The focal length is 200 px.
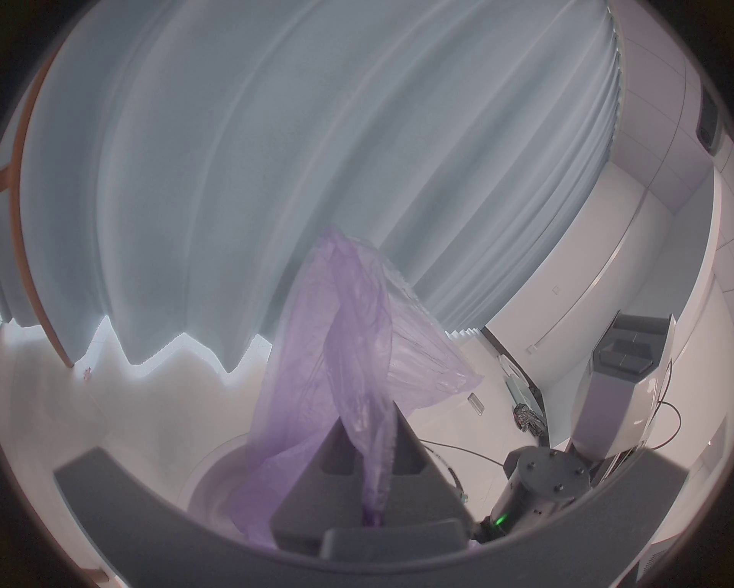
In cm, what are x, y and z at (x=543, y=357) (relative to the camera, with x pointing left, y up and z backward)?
(-187.2, -67.1, -161.2)

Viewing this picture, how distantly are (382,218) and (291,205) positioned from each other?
6.22 inches

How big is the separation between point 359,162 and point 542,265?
228.3 centimetres

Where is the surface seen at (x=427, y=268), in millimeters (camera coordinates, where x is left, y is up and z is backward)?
(-152, 66, -485)

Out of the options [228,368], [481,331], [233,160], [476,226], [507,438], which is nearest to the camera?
[233,160]

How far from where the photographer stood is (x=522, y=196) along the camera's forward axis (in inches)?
21.54

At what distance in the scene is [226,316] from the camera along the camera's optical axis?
0.270 metres

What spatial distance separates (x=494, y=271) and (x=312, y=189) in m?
1.021

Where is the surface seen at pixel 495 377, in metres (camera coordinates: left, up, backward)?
(-1.009, -0.651, -1.324)

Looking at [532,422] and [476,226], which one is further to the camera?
[532,422]

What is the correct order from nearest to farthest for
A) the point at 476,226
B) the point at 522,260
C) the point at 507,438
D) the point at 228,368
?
the point at 228,368 → the point at 476,226 → the point at 507,438 → the point at 522,260

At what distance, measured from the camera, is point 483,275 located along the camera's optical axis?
904mm

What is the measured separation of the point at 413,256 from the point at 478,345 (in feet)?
5.233

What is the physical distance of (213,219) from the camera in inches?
8.06

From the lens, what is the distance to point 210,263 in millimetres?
229

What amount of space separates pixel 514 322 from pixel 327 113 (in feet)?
7.763

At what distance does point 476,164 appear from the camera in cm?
36.6

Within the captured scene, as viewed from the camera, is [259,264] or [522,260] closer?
[259,264]

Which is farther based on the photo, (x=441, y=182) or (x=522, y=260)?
(x=522, y=260)

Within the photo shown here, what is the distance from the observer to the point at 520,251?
97.1 centimetres

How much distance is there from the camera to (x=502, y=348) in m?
1.891

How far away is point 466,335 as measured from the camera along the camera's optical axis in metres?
1.624

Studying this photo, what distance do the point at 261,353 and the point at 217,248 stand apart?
13.38 inches
